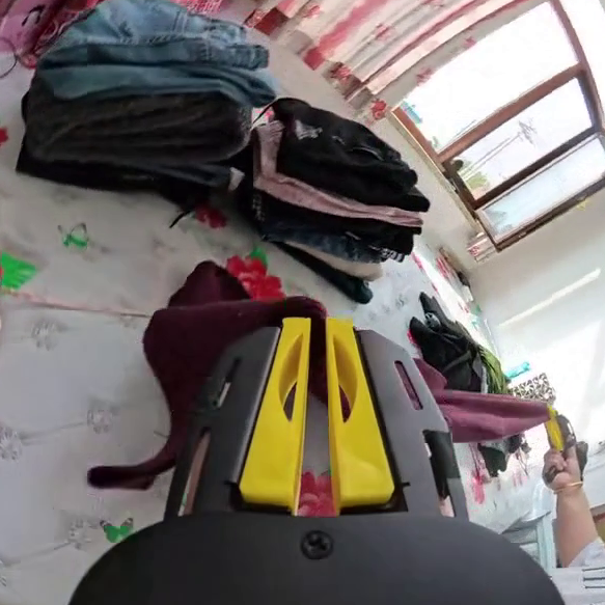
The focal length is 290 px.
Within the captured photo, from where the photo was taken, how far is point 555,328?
195.2 cm

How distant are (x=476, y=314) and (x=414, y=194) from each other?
2265 mm

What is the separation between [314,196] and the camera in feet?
1.907

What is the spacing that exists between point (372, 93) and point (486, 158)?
1.424 metres

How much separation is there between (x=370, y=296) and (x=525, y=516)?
197.1 cm

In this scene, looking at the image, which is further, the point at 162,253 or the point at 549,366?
the point at 549,366

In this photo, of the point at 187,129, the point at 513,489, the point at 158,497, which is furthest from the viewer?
the point at 513,489

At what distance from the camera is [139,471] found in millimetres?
315

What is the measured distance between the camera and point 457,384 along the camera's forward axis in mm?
1015

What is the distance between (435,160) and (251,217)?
2175mm

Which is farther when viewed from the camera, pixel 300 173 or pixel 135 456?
pixel 300 173

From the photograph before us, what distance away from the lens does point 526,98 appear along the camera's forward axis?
1.671m

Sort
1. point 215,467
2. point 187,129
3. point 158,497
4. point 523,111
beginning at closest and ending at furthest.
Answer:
point 215,467
point 158,497
point 187,129
point 523,111

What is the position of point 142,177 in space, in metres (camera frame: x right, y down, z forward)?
(-0.328, -0.255, 0.523)

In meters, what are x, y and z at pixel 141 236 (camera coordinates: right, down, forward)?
(-0.307, -0.128, 0.507)

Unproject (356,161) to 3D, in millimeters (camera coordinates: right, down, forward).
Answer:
(114, -310, 594)

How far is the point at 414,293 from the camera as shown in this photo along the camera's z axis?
142.4cm

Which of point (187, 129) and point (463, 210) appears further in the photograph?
point (463, 210)

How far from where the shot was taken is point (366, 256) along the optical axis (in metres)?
0.814

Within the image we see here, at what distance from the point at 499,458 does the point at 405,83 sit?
7.169 ft

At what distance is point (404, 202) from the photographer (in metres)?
0.651

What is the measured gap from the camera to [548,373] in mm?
1861

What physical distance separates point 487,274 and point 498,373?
1955mm
